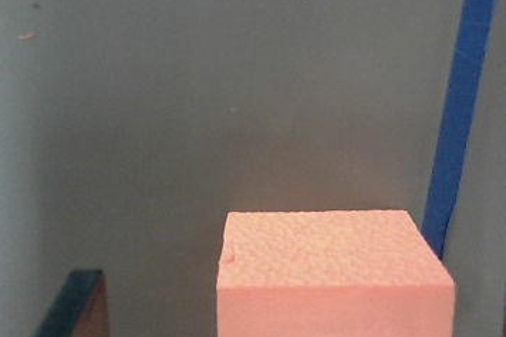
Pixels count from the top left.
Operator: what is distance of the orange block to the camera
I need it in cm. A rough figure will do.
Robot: 16 cm.
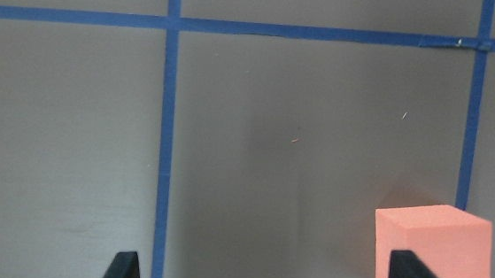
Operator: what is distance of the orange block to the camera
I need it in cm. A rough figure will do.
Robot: 28 cm.
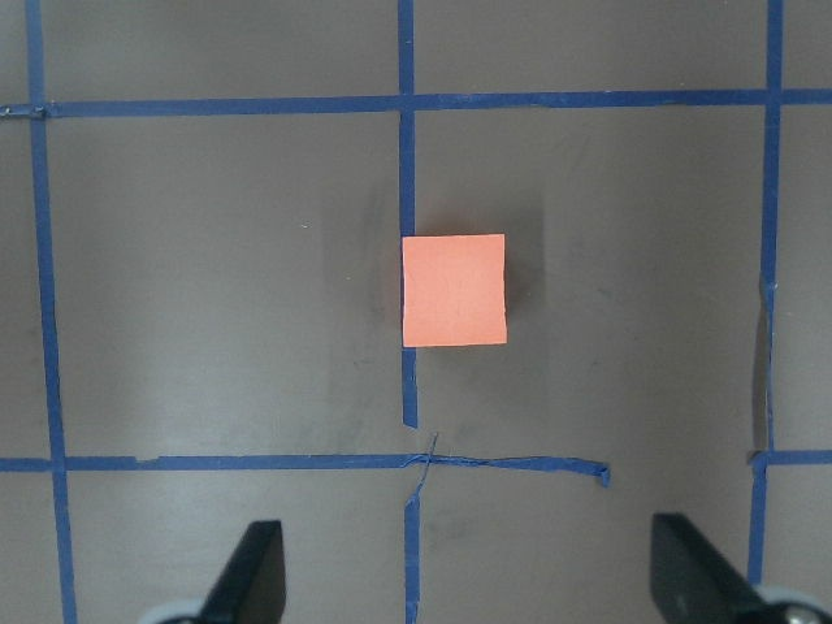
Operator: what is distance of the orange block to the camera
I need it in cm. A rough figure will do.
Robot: 34 cm.
